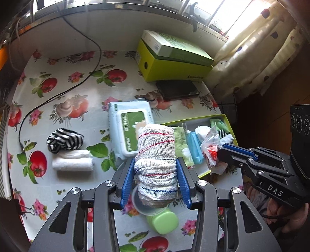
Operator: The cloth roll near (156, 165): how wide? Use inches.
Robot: Around 1.5 in.
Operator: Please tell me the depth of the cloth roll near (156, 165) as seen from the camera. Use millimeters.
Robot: Around 97 mm.
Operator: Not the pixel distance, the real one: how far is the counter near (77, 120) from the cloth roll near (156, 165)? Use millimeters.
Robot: Around 257 mm.
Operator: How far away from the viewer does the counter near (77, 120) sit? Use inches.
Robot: Around 10.0 in.
